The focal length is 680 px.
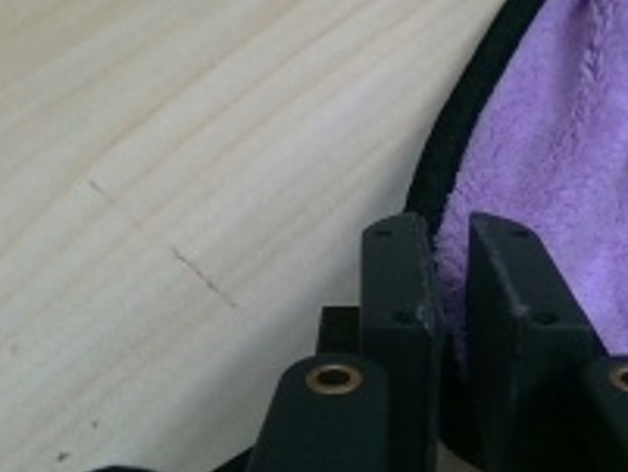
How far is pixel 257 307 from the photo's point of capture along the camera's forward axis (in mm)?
144

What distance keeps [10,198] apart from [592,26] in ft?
0.47

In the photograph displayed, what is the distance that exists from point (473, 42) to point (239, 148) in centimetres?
7.1

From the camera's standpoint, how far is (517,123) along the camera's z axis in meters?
0.16

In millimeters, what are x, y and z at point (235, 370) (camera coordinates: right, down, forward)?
(-15, 27, 138)

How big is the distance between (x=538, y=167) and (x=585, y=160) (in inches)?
0.40

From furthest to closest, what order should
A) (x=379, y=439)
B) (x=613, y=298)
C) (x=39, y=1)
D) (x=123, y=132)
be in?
(x=39, y=1) → (x=123, y=132) → (x=613, y=298) → (x=379, y=439)

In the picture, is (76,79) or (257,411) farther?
(76,79)

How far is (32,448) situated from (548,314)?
10.1 centimetres

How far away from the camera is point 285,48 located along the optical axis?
17.9 centimetres

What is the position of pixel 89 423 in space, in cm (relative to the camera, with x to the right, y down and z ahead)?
(-4.2, 3.5, 13.4)

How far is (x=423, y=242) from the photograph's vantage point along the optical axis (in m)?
0.10

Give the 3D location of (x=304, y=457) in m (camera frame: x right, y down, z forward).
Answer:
(-0.001, 0.020, 0.062)

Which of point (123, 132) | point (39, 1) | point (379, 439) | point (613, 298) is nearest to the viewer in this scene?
point (379, 439)

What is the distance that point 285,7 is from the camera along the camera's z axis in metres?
0.19

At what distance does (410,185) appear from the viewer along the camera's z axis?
15.4 centimetres

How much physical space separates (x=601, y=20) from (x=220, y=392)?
12.6 cm

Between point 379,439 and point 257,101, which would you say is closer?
point 379,439

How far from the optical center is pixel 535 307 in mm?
78

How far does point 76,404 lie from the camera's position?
0.444 feet

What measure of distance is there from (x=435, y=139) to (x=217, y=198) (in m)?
0.05

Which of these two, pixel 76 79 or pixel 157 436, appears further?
pixel 76 79

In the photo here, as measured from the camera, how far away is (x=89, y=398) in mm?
136
